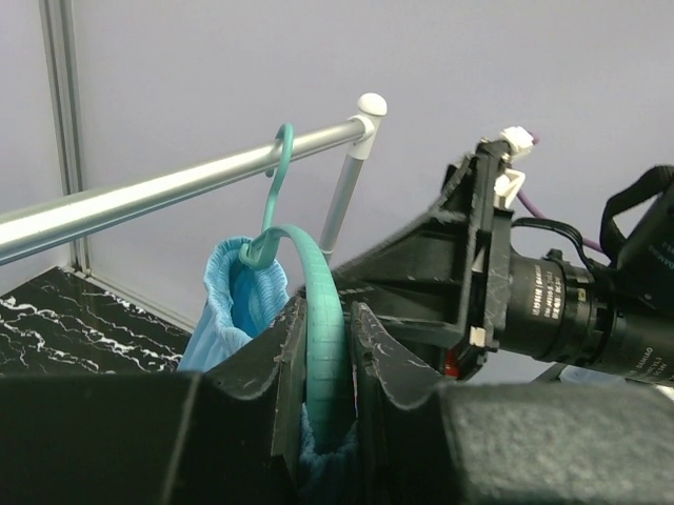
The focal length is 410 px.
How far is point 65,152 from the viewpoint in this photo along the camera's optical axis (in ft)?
2.45

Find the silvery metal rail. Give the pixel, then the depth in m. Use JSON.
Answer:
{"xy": [158, 188], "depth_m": 0.215}

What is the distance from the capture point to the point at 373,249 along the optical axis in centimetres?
20.2

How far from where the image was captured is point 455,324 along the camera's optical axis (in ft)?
0.58

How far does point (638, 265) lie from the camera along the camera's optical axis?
19.3 cm

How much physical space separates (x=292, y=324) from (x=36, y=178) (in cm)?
82.5

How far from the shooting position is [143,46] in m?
0.63

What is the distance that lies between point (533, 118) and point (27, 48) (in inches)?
29.00

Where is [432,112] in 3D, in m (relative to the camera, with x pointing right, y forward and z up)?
(0.123, 0.537, 0.190)

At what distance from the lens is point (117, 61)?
2.149ft

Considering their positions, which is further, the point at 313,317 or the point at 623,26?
the point at 623,26

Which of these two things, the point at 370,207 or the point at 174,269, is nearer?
the point at 370,207

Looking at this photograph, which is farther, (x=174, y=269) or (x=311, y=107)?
(x=174, y=269)

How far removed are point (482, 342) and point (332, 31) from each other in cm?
48.3

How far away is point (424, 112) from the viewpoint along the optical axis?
1.774 feet

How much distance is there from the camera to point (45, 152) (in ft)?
2.37

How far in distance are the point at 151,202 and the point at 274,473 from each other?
0.599 ft

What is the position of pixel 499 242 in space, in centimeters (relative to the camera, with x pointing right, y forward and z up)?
(8.4, 21.4, 0.7)
